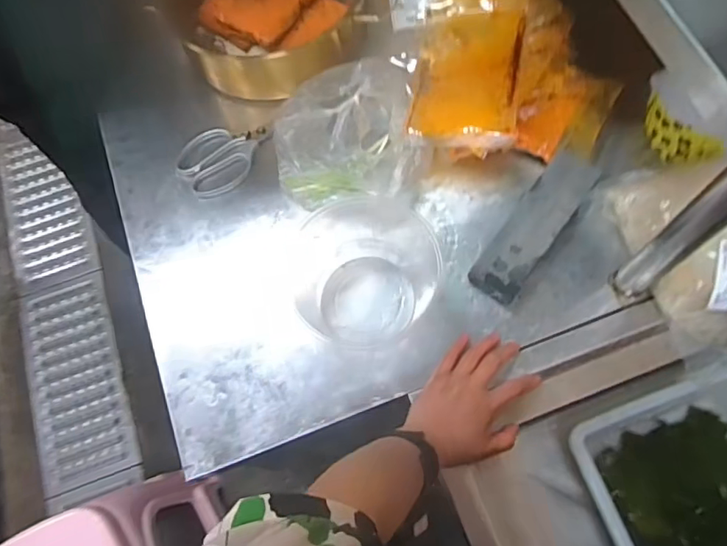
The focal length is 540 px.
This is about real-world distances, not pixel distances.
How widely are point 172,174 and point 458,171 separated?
398mm

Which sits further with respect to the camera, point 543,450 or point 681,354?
point 543,450

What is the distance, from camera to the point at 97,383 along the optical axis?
5.211 feet

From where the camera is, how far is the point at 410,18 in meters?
0.824

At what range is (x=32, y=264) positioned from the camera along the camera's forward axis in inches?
68.66

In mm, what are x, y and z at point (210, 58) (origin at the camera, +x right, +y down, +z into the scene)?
(-220, -309, 782)

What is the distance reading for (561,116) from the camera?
0.730m

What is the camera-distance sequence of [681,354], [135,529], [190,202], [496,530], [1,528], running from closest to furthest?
[496,530] < [681,354] < [190,202] < [135,529] < [1,528]

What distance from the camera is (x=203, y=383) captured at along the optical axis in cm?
65.6

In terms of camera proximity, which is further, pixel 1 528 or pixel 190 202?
pixel 1 528

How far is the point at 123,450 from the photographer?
149.5 centimetres

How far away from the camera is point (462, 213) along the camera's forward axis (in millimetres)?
719

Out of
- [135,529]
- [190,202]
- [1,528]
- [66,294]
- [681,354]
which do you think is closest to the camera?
[681,354]

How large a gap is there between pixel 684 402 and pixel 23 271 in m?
1.838

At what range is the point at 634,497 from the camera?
2.425 ft

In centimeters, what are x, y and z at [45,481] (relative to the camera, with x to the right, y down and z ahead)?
(-88.5, 58.0, 150.4)

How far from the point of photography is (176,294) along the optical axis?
71.1 cm

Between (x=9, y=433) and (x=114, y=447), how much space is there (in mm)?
330

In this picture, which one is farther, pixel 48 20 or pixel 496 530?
pixel 48 20

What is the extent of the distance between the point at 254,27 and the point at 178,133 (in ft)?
0.612

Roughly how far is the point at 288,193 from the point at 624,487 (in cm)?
61.0

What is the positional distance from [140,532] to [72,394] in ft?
2.457

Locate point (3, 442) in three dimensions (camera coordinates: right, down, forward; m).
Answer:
(-1.023, 0.481, 1.536)
